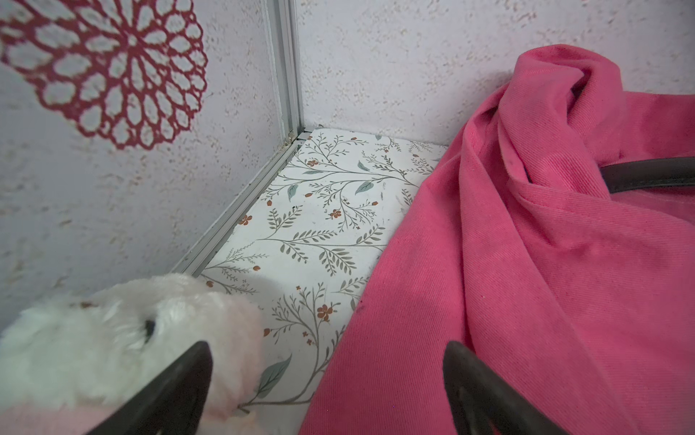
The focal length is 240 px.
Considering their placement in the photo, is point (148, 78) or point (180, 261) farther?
point (180, 261)

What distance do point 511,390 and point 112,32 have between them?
1.044 feet

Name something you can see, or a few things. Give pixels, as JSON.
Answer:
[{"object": "black belt", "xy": [647, 177]}]

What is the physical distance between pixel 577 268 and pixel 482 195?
0.280ft

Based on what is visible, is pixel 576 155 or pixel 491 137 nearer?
pixel 576 155

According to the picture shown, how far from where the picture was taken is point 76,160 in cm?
19.2

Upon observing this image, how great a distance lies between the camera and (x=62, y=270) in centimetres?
19.7

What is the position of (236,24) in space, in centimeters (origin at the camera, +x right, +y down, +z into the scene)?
(-12.2, -23.4, 31.9)

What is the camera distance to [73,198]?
195 millimetres

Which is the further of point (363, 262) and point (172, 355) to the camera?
point (363, 262)

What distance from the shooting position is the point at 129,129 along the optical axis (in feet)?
0.732

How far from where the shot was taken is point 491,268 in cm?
18.5

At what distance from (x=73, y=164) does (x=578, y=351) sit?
1.210 ft

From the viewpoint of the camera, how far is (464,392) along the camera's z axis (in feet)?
0.266

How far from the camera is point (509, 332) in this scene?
0.522ft

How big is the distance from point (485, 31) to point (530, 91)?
130mm

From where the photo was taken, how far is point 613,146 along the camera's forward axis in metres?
0.245

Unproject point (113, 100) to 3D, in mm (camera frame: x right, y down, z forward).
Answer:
(-185, -92, 207)
